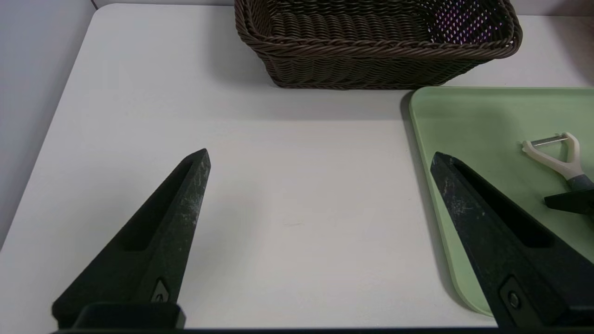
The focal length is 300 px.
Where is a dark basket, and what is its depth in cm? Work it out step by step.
Position in the image: (337, 44)
Endpoints: (247, 44), (519, 44)
Apparent span = 519 - 247 = 272 px
True span ≈ 27.5 cm
Distance = focal length × true span / apparent span = 300 × 27.5 / 272 = 30.3 cm
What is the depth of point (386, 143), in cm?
35.5
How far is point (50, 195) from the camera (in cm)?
30.4
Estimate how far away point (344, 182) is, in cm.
32.9
